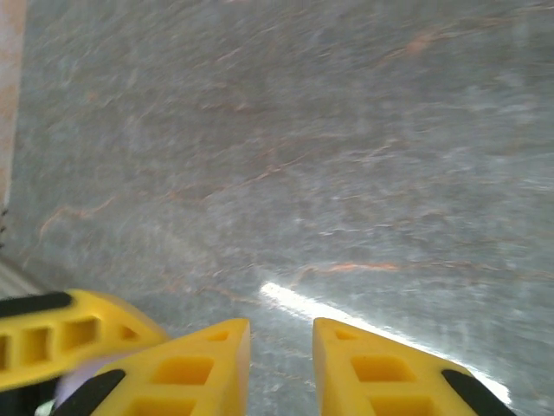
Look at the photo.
From the viewpoint of this photo, point (x=419, y=268) is 25.2 centimetres away.
The depth of point (x=540, y=84) is 21.5 centimetres.
From the camera's viewpoint, the closer of point (x=38, y=383) and point (x=387, y=304) is point (x=38, y=383).
